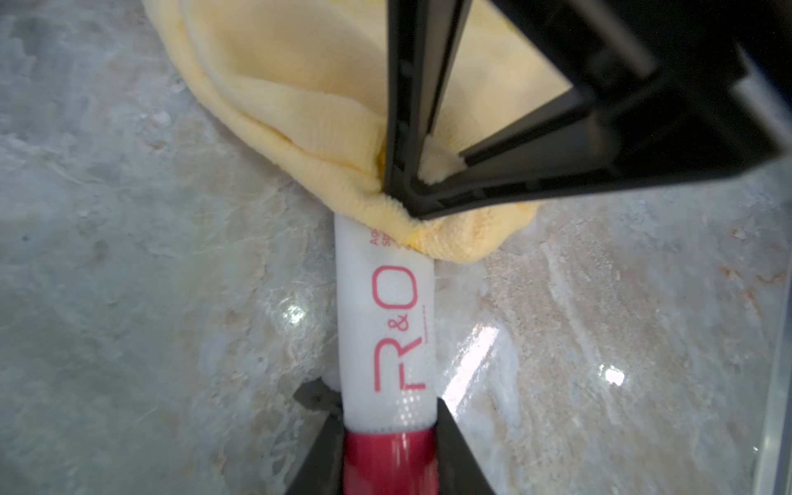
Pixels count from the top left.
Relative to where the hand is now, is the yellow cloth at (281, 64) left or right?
left
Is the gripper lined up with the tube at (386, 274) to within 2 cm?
no
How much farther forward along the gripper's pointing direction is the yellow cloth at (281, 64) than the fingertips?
5.5 cm
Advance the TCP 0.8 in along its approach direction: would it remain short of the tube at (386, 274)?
no
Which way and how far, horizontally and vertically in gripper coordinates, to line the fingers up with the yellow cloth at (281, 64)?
4.0 cm left, 9.8 cm up
